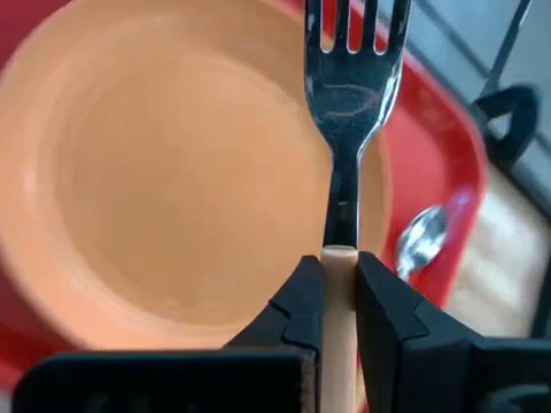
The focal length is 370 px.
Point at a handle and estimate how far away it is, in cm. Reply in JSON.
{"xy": [515, 101], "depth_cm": 39.0}
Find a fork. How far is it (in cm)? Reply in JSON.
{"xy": [352, 78], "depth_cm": 10.6}
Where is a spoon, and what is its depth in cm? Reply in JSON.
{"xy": [421, 241], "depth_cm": 34.2}
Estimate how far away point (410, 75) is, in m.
0.339
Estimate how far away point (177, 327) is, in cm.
22.5
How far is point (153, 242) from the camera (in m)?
0.241
